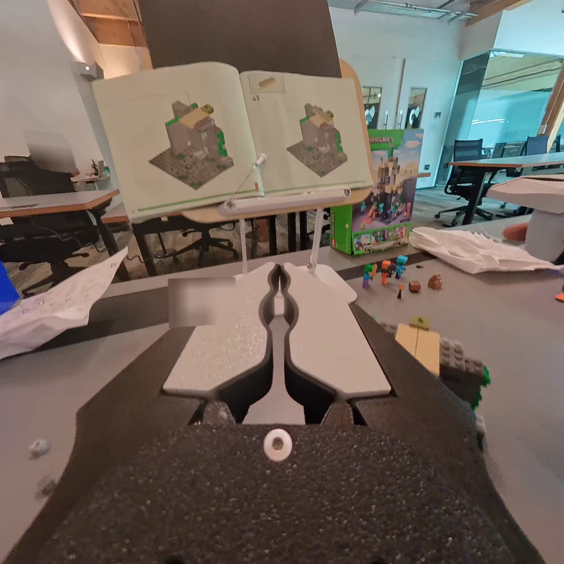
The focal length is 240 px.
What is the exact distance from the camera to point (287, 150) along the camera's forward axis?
0.36 meters

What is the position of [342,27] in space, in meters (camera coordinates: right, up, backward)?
(0.983, 4.161, -3.873)

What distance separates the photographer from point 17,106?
2949 mm

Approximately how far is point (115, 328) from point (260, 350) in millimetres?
397

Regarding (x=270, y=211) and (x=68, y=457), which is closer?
(x=68, y=457)

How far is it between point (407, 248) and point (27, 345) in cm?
75.7

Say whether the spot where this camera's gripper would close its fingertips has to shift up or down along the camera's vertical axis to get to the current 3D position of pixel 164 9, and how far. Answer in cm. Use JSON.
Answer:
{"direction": "up", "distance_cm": 34.3}

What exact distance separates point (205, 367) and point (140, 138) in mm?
353

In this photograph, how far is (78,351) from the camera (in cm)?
33.2

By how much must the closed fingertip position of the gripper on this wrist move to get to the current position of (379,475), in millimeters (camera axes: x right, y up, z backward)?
(20, -46, 99)

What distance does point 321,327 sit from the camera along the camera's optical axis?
8.4cm

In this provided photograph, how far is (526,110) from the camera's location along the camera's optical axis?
14.472 feet

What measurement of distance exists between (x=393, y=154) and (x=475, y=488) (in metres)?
0.62

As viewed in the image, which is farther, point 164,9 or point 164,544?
point 164,9

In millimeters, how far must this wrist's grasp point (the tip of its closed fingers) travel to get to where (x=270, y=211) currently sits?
240

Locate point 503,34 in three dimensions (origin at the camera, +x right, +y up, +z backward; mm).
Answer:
(3751, 4189, -4010)

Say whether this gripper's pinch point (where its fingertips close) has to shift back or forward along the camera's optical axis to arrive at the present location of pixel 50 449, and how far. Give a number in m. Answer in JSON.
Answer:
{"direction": "forward", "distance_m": 0.074}

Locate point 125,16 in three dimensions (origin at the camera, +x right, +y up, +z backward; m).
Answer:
(-2.792, 4.724, -4.216)

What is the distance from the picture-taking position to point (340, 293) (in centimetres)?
42.9

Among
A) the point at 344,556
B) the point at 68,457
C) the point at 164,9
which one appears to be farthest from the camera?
the point at 164,9

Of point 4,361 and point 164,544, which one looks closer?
point 164,544

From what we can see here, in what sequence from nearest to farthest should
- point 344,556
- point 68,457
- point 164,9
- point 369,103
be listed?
1. point 344,556
2. point 68,457
3. point 164,9
4. point 369,103

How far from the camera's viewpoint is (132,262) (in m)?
2.47

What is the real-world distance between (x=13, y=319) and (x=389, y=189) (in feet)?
2.37

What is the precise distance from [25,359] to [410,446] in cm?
47.0

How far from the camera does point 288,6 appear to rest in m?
0.36

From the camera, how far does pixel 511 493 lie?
0.17 m
